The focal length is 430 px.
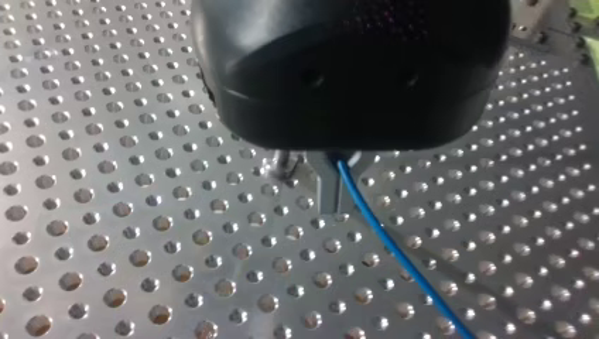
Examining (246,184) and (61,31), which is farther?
(61,31)

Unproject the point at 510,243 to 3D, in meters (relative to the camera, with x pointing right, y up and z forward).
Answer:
(0.114, -0.034, 0.238)

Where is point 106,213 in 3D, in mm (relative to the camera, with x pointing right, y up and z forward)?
(-93, -15, 203)

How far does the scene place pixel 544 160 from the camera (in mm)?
289

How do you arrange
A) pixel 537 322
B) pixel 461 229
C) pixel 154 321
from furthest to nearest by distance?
pixel 461 229 > pixel 537 322 > pixel 154 321

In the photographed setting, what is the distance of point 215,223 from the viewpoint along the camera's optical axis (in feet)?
0.692

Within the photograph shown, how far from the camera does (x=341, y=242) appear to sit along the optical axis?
21.8cm

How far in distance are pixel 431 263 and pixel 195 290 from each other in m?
0.118

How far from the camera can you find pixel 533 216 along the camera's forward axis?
0.253 m

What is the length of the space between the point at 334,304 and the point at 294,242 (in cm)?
3.6

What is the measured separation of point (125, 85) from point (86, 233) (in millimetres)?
104

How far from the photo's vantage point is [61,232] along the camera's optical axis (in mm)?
194

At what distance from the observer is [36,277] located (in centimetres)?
17.9

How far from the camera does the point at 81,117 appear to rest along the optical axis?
23.7 cm

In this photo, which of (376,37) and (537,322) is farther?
(537,322)

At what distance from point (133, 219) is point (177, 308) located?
0.050m

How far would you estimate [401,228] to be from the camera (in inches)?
9.08

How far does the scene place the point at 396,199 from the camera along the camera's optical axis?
24.2 centimetres

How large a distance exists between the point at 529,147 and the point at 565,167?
2.6 centimetres

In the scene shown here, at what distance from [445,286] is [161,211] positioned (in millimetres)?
144

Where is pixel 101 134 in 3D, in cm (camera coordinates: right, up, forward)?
(-11.0, 2.6, 23.2)

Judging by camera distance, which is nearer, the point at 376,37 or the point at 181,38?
the point at 376,37

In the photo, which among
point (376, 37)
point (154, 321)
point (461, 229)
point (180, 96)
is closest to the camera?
point (376, 37)
